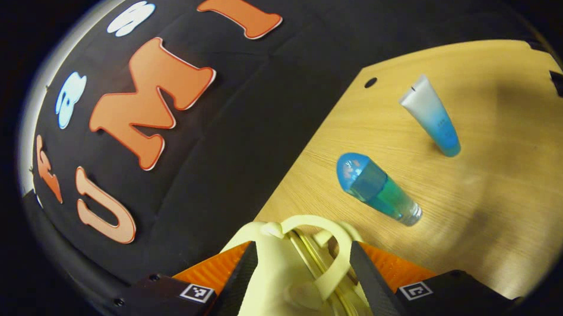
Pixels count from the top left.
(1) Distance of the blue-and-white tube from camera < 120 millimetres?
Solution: Nope.
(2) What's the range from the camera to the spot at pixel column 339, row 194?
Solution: About 375 millimetres.
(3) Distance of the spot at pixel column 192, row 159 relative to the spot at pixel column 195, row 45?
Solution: About 442 millimetres.
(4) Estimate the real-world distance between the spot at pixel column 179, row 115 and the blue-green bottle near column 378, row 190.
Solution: About 595 millimetres.
